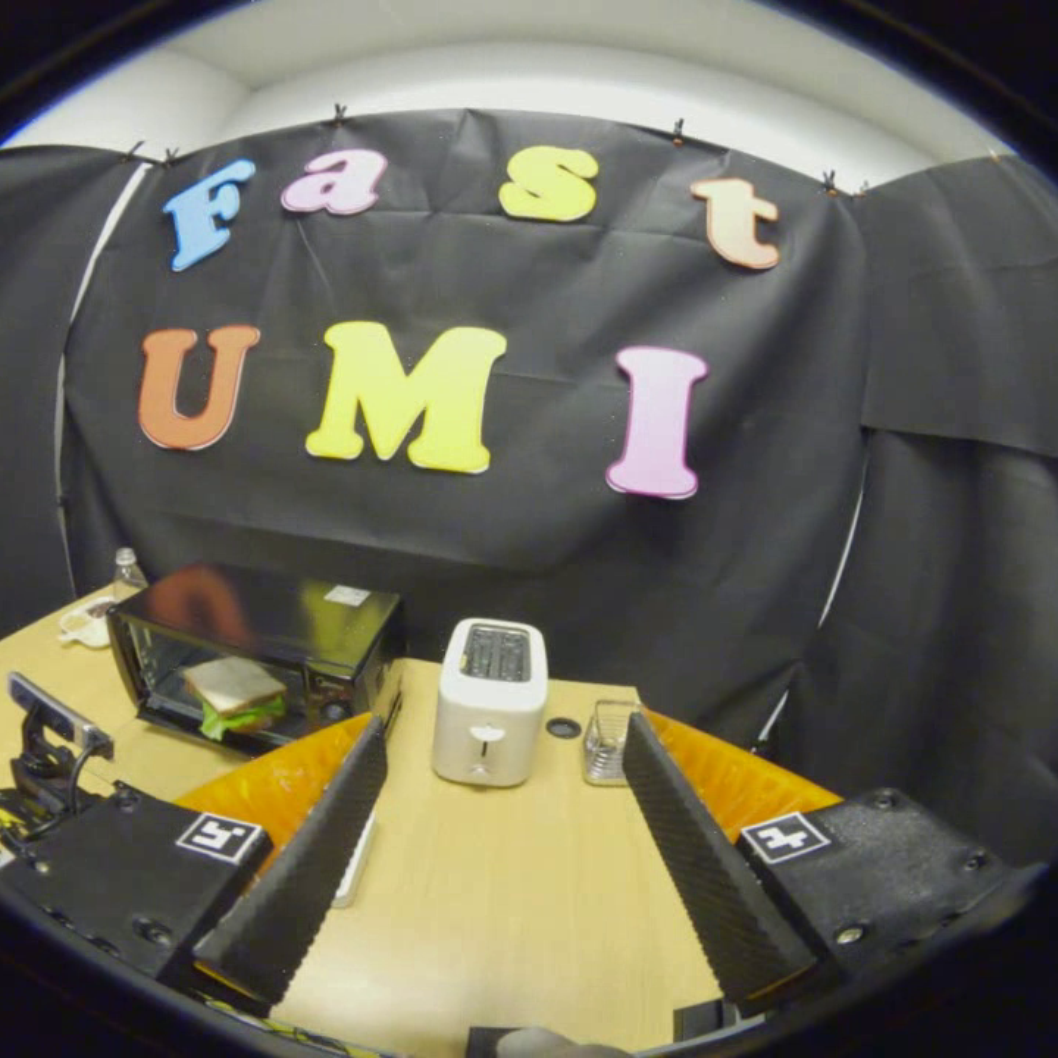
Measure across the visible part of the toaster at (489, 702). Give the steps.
Real size ≈ 11.0 cm
Edges: (438, 698), (544, 708)
Size in the image = √((544 − 438)² + (708 − 698)²) = 106 px
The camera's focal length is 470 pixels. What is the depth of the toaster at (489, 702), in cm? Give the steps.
Depth = focal length × real size ÷ size in the image = 470 × 11.0 ÷ 106 = 48.8 cm
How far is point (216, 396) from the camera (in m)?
0.765
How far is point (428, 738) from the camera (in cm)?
56.0
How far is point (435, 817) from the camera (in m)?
0.420
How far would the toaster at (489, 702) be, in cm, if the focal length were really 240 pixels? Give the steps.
Depth = focal length × real size ÷ size in the image = 240 × 11.0 ÷ 106 = 24.9 cm
